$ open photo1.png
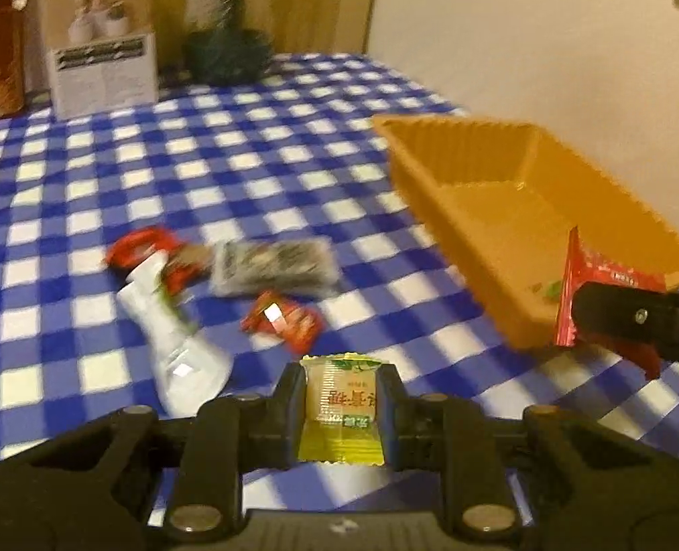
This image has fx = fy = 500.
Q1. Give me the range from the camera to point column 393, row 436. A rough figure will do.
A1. 10 centimeters

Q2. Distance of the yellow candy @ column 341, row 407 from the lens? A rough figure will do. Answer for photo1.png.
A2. 13 centimeters

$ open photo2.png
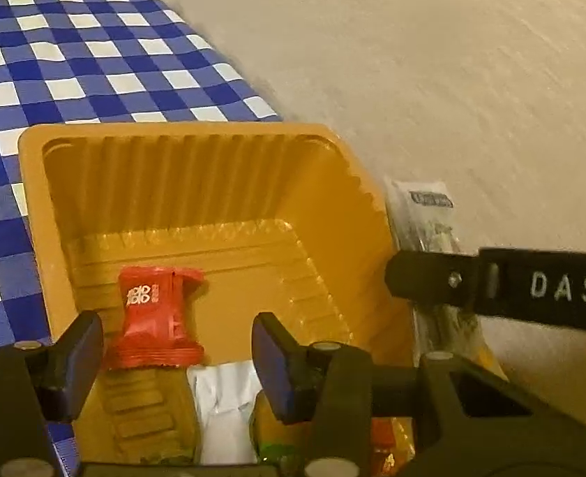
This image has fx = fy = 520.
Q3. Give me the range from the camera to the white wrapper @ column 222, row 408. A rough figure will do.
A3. 23 centimeters

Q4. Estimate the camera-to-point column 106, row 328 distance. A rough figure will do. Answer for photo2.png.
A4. 26 centimeters

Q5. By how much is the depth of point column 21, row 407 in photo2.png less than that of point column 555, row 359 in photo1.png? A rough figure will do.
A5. 25 centimeters

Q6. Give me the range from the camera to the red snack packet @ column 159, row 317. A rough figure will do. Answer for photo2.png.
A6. 25 centimeters

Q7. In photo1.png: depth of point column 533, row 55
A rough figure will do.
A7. 54 centimeters

